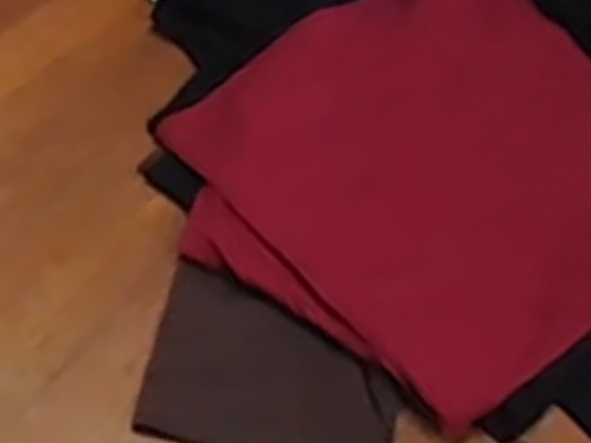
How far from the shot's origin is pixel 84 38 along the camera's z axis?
1120 millimetres

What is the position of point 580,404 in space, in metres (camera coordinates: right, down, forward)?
(0.242, 0.156, 1.184)

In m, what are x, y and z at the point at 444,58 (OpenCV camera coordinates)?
(0.121, -0.134, 1.103)

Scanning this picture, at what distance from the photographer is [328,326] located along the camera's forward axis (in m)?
0.961

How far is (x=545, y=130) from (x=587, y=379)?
0.225 metres

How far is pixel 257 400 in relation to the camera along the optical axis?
95.3 cm

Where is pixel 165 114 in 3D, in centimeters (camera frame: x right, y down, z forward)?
(-10.5, -8.7, 107.2)

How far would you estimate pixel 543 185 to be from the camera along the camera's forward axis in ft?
3.482

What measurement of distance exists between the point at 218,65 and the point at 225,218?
0.173 m

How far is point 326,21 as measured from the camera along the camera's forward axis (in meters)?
1.116

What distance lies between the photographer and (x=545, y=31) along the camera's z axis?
3.763 ft

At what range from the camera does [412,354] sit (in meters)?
0.946

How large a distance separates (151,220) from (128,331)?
9.8cm

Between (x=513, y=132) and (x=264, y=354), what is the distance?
280mm

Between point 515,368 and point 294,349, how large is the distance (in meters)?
0.155

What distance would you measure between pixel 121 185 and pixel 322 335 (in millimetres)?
201

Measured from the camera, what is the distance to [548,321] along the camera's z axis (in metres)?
0.996

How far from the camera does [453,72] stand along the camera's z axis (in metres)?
1.099
